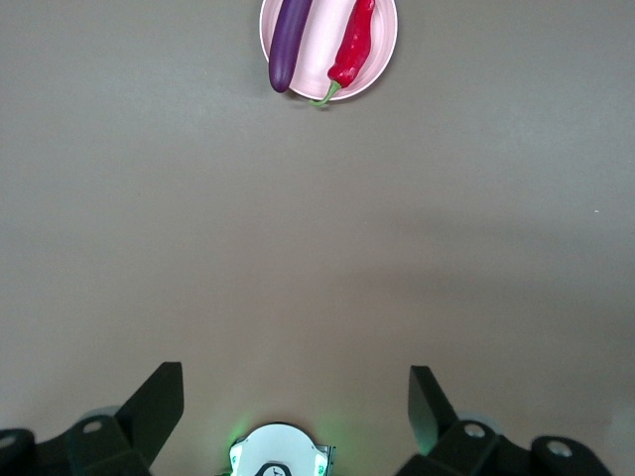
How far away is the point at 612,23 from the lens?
569mm

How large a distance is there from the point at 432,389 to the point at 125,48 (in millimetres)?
661

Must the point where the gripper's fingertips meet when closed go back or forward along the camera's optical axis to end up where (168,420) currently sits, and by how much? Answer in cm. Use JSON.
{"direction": "back", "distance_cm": 2.7}

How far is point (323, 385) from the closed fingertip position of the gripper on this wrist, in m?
0.590

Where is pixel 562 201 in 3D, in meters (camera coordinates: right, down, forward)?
(0.400, -0.067, 0.632)

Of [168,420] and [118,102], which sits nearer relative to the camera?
[168,420]

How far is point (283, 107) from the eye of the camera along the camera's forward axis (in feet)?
1.971

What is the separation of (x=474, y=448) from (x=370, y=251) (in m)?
0.561

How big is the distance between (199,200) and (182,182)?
4.0cm

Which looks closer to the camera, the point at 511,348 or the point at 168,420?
the point at 168,420

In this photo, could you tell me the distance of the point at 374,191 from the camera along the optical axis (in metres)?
0.631

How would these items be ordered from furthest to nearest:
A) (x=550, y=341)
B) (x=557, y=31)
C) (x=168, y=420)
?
(x=550, y=341)
(x=557, y=31)
(x=168, y=420)

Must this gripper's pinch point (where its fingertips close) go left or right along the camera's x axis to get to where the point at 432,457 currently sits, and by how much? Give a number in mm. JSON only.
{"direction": "right", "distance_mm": 36}

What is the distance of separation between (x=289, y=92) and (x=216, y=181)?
18.3 cm

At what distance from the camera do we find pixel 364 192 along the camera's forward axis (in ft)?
2.072

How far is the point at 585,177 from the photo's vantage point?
2.040 feet

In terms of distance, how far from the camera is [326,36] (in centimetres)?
57.2

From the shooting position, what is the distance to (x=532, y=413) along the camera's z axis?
2.388ft

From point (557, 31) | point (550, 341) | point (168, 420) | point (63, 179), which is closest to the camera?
point (168, 420)

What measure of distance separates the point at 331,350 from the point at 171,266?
12.66 inches

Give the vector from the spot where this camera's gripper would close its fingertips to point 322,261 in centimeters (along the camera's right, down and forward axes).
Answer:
(1.4, -3.0, 49.5)

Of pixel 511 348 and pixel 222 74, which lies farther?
pixel 511 348

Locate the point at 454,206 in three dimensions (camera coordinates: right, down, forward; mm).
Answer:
(222, -59, 636)

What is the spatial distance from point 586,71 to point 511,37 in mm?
130

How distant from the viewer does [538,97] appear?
0.594 metres

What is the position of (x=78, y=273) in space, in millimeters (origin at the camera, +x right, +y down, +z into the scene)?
(-423, 54, 668)

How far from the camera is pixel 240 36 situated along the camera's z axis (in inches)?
22.71
